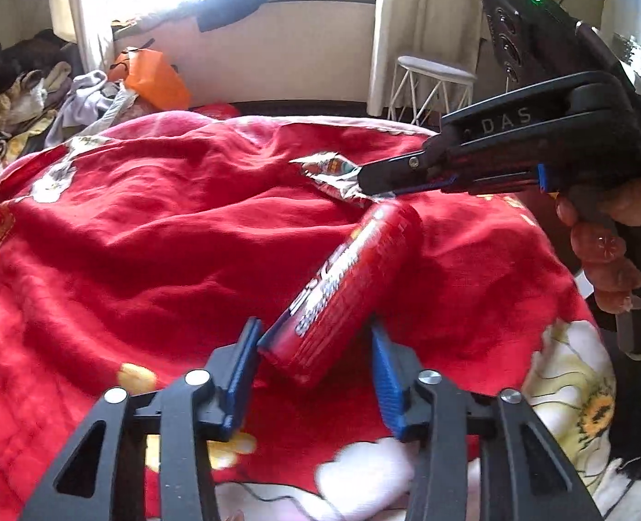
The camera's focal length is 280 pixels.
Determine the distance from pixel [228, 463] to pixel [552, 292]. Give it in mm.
200mm
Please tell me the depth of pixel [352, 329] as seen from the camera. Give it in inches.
4.1in
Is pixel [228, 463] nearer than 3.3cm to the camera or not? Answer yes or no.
no
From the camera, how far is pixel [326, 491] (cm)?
7.5cm
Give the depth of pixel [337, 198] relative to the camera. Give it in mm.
173mm
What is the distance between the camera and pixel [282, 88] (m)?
1.259m
